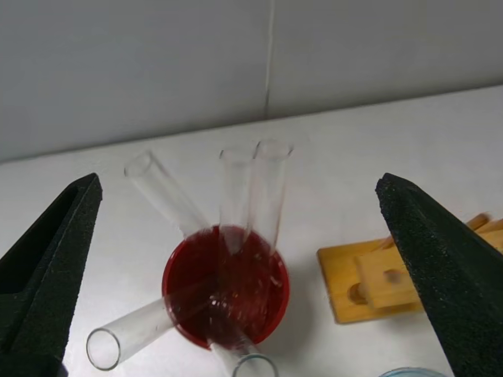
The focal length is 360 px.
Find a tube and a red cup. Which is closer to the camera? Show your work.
Tube: at (144, 170), depth ≈ 38.0 cm
Red cup: at (191, 265), depth ≈ 25.2 cm
Comparison: 25.2 < 38.0
Answer: red cup
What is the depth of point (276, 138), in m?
0.386
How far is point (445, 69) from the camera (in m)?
0.378
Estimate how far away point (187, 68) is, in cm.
33.0
